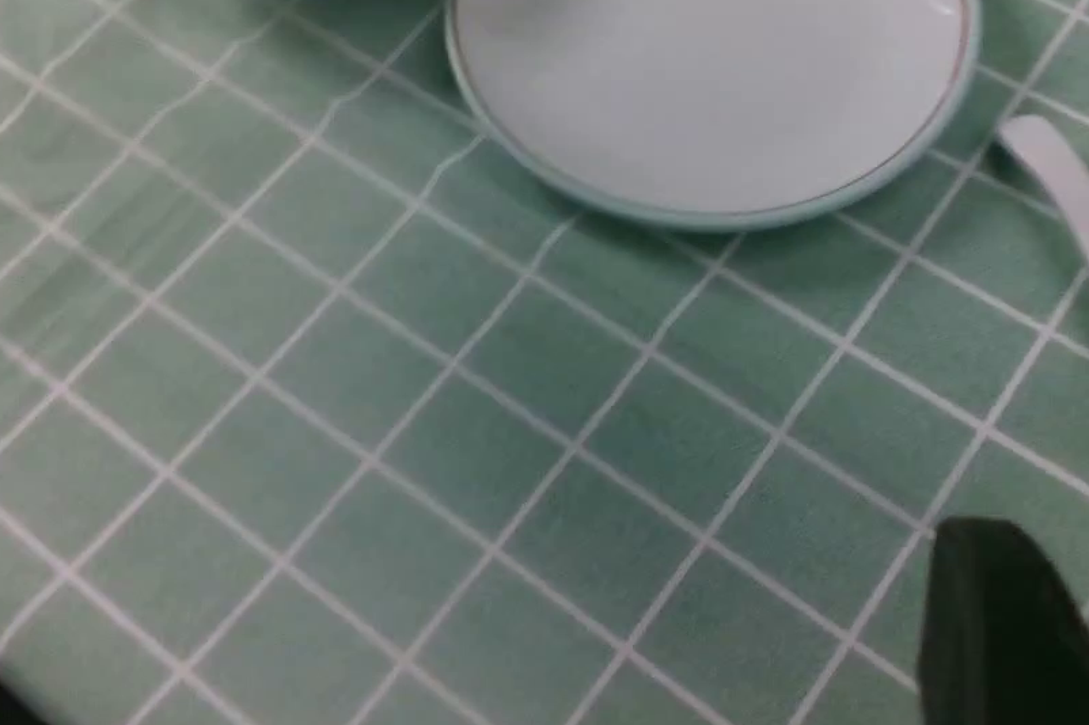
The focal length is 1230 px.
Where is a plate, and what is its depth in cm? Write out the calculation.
Position in the image: (716, 2)
Edges: (448, 22), (978, 22)
Span in pixels = 978 − 448 = 530 px
Physical span ≈ 18.2 cm
Distance from the camera = focal length × physical span / span in pixels = 1230 × 18.2 / 530 = 42.2 cm
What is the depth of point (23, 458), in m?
0.381
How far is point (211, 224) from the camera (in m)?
0.418
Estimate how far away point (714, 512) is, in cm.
36.5
